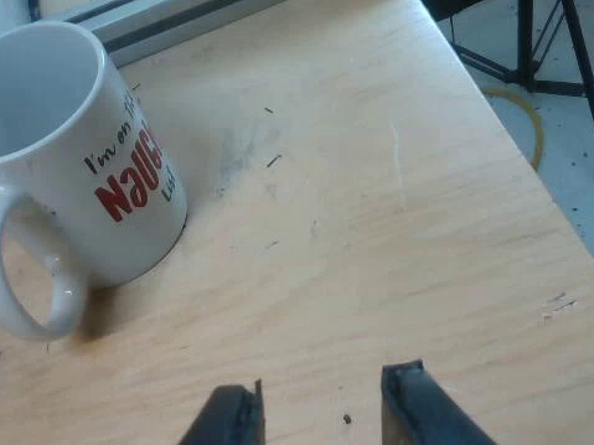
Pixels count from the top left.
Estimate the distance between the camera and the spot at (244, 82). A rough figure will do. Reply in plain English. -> It's 17 inches away.
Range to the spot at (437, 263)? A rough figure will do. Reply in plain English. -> Approximately 13 inches.
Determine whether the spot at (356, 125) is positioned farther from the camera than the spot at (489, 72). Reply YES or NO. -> NO.
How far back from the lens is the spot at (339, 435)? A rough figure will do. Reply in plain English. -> Roughly 12 inches from the viewpoint.
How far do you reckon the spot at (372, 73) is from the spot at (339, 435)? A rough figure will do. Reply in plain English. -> It comes to 8 inches.
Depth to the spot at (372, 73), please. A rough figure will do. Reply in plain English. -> 16 inches, roughly.
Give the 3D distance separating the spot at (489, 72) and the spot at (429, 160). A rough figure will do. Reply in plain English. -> Best guess: 44 inches.
